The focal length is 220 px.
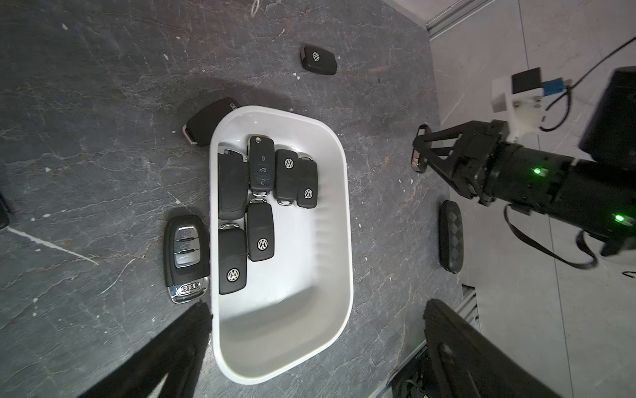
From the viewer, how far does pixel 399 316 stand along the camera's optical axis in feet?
1.430

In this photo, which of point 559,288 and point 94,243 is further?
point 559,288

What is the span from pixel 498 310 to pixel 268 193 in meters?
0.722

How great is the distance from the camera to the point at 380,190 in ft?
1.431

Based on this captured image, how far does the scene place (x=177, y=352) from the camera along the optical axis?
7.6 cm

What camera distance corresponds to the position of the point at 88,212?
0.191 meters

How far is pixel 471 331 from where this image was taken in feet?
0.246

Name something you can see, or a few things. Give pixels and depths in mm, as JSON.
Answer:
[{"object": "dark fob", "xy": [210, 120], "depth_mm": 240}, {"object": "Audi key", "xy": [187, 255], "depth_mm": 221}]

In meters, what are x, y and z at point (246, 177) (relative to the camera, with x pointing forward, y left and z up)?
(0.257, 0.081, 0.014)

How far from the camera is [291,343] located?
25.0 cm

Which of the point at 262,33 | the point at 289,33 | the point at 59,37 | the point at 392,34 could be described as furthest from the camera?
the point at 392,34

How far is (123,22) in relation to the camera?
216 millimetres

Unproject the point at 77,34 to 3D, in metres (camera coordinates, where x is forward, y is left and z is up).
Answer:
(0.196, 0.212, 0.129)

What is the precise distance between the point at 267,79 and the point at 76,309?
0.295 m

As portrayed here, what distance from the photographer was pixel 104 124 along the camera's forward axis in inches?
7.96

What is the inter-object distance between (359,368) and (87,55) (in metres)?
0.500

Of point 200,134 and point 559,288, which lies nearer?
point 200,134

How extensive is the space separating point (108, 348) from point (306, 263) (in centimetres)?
20.8
